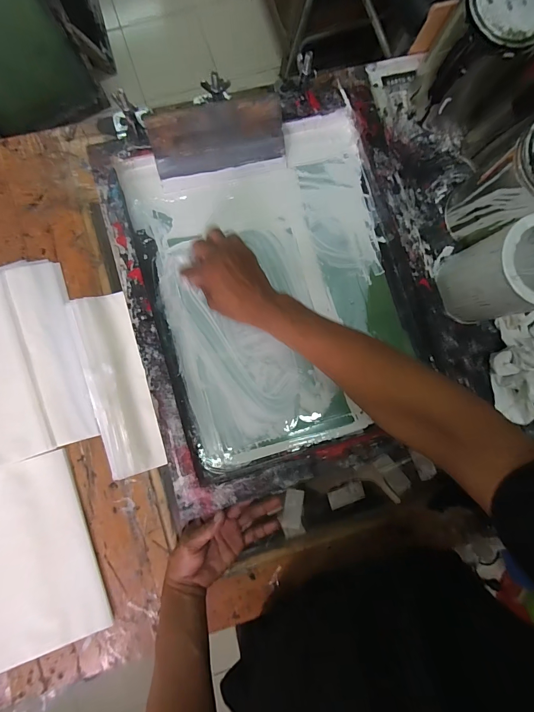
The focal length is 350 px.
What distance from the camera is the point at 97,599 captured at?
0.470 meters

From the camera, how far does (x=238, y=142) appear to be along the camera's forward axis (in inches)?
18.49

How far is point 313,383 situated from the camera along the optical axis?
18.90 inches

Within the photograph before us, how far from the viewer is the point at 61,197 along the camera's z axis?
1.603 ft

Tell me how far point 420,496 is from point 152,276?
0.512 m

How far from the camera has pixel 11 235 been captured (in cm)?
47.8

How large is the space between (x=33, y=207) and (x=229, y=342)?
33.4 centimetres

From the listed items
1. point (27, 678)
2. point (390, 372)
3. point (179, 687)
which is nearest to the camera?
point (390, 372)

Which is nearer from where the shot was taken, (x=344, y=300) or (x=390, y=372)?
(x=390, y=372)

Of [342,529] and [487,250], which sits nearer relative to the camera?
[487,250]

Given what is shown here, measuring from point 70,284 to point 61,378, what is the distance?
132 millimetres

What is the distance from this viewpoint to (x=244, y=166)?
0.489 meters

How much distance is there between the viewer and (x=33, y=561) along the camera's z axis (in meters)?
0.466

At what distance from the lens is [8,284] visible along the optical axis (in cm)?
46.4

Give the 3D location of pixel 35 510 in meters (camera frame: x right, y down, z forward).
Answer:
(-0.314, 0.209, 0.468)

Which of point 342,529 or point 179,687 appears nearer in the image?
point 179,687

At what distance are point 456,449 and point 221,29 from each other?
66.84 inches

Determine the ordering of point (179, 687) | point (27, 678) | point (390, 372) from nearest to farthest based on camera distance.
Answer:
point (390, 372), point (179, 687), point (27, 678)

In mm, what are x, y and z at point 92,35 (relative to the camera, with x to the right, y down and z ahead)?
(-581, -1067, 1151)

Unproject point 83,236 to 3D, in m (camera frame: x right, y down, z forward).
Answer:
(-0.262, -0.170, 0.493)

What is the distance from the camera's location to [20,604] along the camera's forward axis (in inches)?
17.96

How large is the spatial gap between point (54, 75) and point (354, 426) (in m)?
1.348

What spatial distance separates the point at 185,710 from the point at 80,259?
0.559 metres
